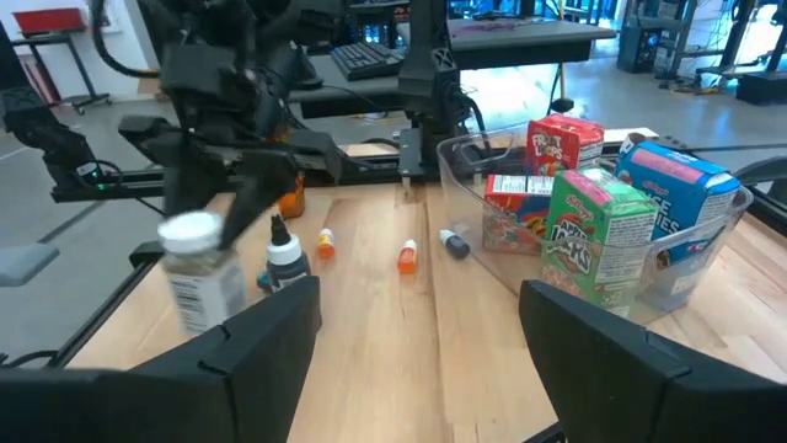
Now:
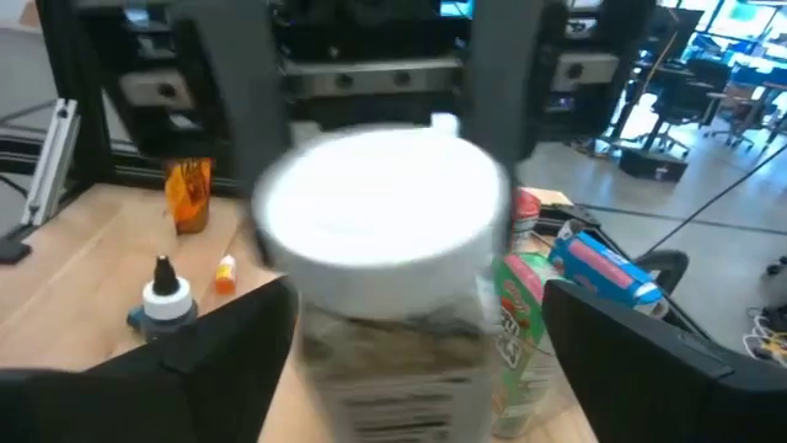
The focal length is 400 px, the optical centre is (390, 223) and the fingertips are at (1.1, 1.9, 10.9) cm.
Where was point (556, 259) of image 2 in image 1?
[621, 172]
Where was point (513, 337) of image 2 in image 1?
[584, 245]
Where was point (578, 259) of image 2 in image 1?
[642, 166]
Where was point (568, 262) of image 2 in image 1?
[634, 172]
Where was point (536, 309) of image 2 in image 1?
[599, 214]
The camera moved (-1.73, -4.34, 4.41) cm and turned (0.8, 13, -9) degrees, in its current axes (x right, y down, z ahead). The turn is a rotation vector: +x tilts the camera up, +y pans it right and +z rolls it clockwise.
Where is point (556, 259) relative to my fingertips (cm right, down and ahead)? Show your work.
Match in image 1: (621, 172)
Lens distortion: small
Corrected for the turn = (621, 172) rotated by (-0.8, -13, 9) degrees = (517, 209)
Shift in y = 209 - 259 = -50 px
Pixels from centre = 209 - 223 = -14 px
Depth = (focal length * move down - pixels from centre * move ahead) / shift = (400 * (-4.34) - (-14) * 4.41) / (-50) = (-1736 - (-61.74)) / (-50) = -1674.26 / (-50) = 33.5 cm
Right of the camera = (x - centre x) * depth / focal length = (556 - 390) * 33.5 / 400 = 13.9 cm
Down from the camera = (y - centre y) * depth / focal length = (259 - 223) * 33.5 / 400 = 3.0 cm
From the fingertips = (right, down, depth) - fingertips = (13.9, 3.0, 33.5) - (1.1, 1.9, 10.9) = (12.8, 1.1, 22.6) cm
Between the fingers? no
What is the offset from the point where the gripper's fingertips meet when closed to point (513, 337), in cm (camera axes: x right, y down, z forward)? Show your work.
Match in image 1: (584, 245)
Lens distortion: small
Corrected for the turn = (584, 245) rotated by (-0.8, -13, 9) degrees = (476, 270)
Shift in y = 270 - 337 = -67 px
Pixels from centre = 270 - 223 = 47 px
Depth = (focal length * move down - pixels from centre * move ahead) / shift = (400 * (-4.34) - 47 * 4.41) / (-67) = (-1736 - 207.27) / (-67) = -1943.27 / (-67) = 29.0 cm
Right of the camera = (x - centre x) * depth / focal length = (513 - 390) * 29.0 / 400 = 8.9 cm
Down from the camera = (y - centre y) * depth / focal length = (337 - 223) * 29.0 / 400 = 8.3 cm
From the fingertips = (right, down, depth) - fingertips = (8.9, 8.3, 29.0) - (1.1, 1.9, 10.9) = (7.8, 6.4, 18.1) cm
Between the fingers? no
